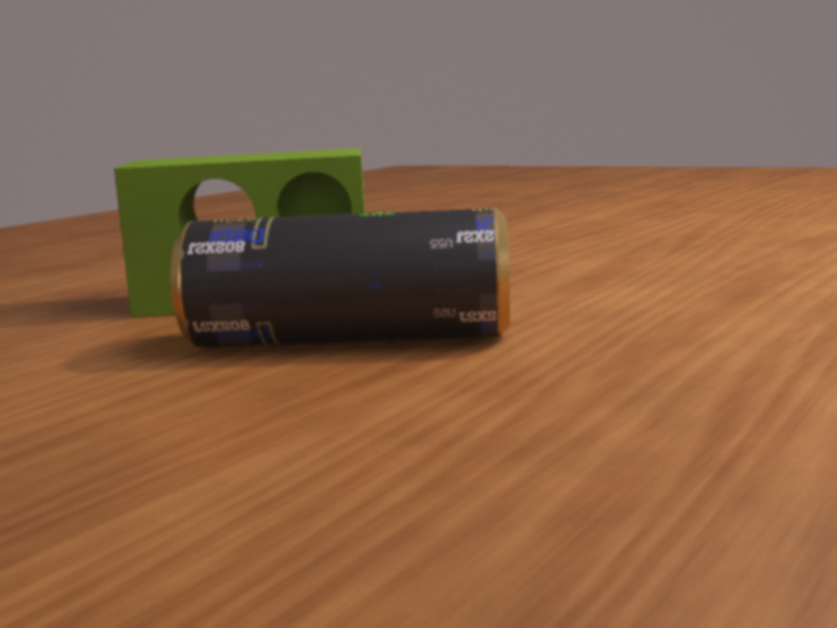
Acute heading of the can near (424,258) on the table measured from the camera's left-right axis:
2 deg
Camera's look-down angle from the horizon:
13 deg
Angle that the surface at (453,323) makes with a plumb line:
38 deg
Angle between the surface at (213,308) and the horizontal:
79 deg
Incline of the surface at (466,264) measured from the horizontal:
72 deg
